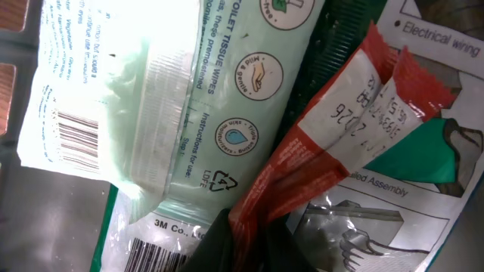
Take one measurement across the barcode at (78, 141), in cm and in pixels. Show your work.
Physical size ~ 1.2 cm
Endpoints: (60, 142), (97, 141)
Size in pixels = sqrt((97 - 60)**2 + (142 - 141)**2) = 37 px
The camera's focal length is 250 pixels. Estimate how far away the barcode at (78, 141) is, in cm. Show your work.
Depth = focal length * physical size / size in pixels = 250 * 1.2 / 37 = 8.1 cm
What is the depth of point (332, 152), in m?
0.073
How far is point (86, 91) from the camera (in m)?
0.073
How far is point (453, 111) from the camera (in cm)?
7.7
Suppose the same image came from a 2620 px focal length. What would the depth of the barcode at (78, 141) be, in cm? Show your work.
Depth = focal length * physical size / size in pixels = 2620 * 1.2 / 37 = 85.0 cm
